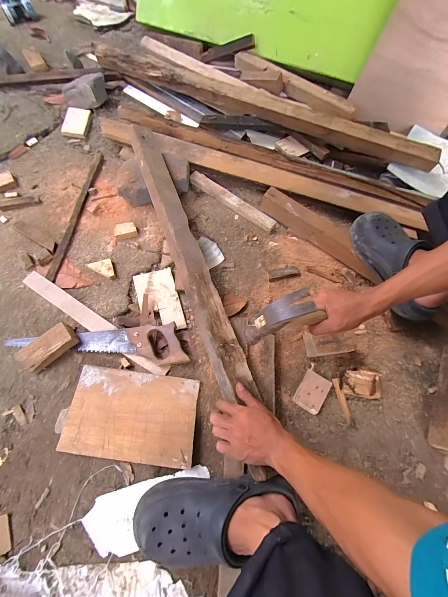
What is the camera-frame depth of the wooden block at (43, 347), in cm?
57.5
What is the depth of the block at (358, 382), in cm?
57.3
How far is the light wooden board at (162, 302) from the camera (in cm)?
65.9
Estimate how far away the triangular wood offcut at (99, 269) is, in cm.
67.7
